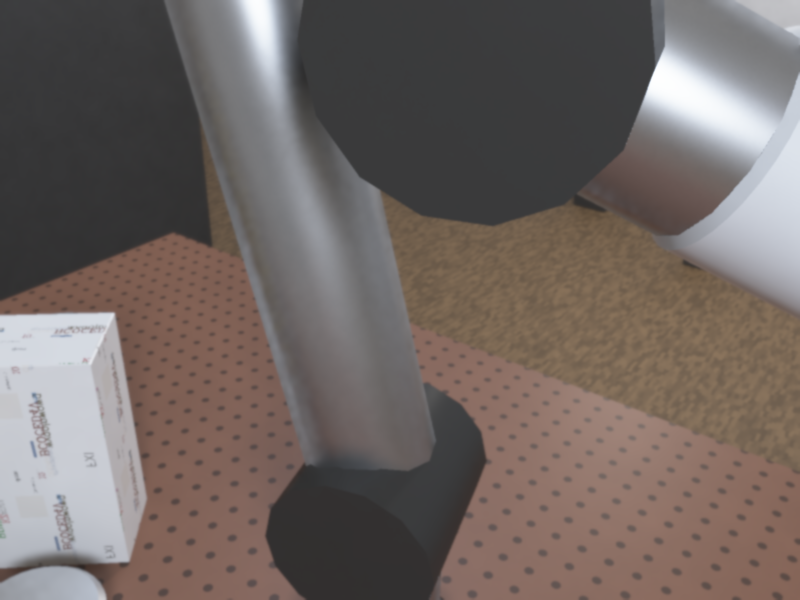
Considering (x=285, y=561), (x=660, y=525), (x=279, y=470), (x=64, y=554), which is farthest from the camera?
(x=279, y=470)

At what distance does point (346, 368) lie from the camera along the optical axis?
35.3cm

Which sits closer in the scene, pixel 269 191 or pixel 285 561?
pixel 269 191

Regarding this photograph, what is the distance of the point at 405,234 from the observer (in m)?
2.667

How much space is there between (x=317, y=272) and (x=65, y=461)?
11.66 inches

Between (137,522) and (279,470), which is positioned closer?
(137,522)

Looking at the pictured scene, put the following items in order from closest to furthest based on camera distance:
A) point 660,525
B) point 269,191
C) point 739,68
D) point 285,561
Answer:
point 739,68
point 269,191
point 285,561
point 660,525

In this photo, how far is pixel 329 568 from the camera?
389 millimetres

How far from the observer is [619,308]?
7.361ft

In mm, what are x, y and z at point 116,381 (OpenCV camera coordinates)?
(-197, 56, 556)

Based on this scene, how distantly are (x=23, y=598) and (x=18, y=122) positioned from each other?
1.554m

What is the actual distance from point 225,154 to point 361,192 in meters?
0.057

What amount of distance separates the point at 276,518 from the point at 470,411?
381mm

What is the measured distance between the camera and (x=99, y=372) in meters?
0.516

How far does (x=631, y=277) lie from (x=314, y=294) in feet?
7.231

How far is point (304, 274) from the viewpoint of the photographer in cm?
33.5

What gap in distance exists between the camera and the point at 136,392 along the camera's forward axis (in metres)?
0.763

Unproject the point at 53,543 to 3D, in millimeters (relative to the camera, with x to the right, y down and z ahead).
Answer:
(-244, 171, 564)

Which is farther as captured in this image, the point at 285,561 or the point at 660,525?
the point at 660,525

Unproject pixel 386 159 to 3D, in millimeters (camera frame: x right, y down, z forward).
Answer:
(-4, -37, 209)

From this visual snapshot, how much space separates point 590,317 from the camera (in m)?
2.196

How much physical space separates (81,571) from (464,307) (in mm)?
1756

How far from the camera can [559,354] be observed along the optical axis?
202.5 centimetres
